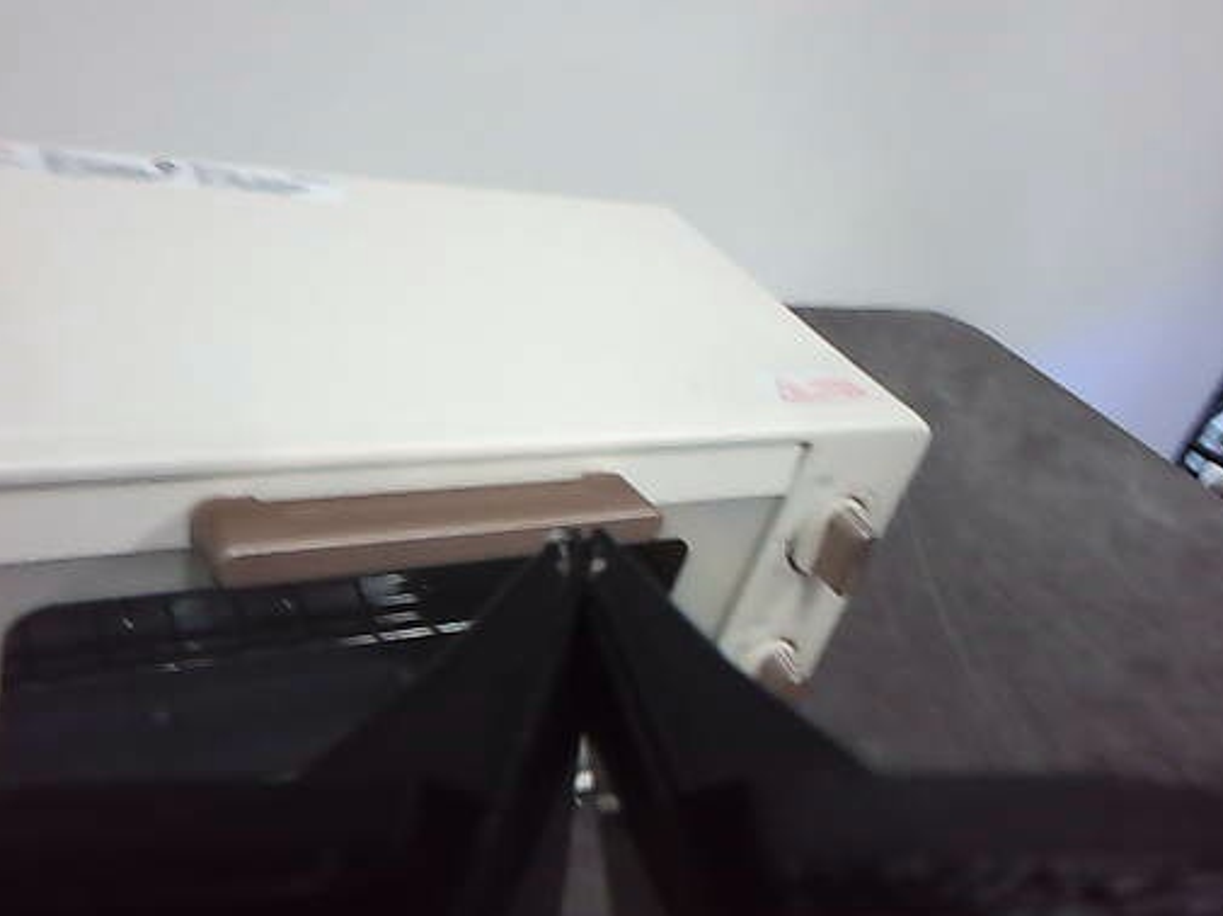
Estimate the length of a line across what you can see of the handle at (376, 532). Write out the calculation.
True size ≈ 13.3 cm
Endpoints: (193, 545), (659, 513)
Size in the image = √((659 − 193)² + (545 − 513)²) = 467 px
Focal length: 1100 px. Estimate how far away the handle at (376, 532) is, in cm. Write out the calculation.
Distance = focal length × true size ÷ size in the image = 1100 × 13.3 ÷ 467 = 31.3 cm
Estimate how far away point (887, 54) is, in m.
0.940
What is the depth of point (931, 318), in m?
1.131
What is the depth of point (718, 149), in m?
0.917
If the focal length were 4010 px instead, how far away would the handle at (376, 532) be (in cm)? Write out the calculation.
Distance = focal length × true size ÷ size in the image = 4010 × 13.3 ÷ 467 = 114.2 cm
